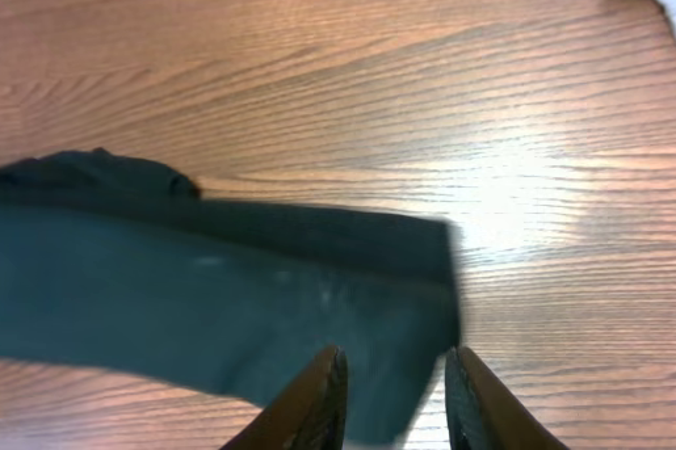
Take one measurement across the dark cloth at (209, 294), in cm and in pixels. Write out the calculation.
Physical size ≈ 17.2 cm
Edge pixels: (190, 386), (229, 201)
Apparent size = √((229 - 190)² + (386 - 201)²) = 189 px
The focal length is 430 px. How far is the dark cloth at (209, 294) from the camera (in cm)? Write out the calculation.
Depth = focal length · physical size / apparent size = 430 · 17.2 / 189 = 39.1 cm
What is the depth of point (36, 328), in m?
0.40
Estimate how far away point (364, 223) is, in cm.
37.0
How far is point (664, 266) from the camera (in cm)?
31.6
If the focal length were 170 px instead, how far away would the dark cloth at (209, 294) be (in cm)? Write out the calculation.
Depth = focal length · physical size / apparent size = 170 · 17.2 / 189 = 15.5 cm
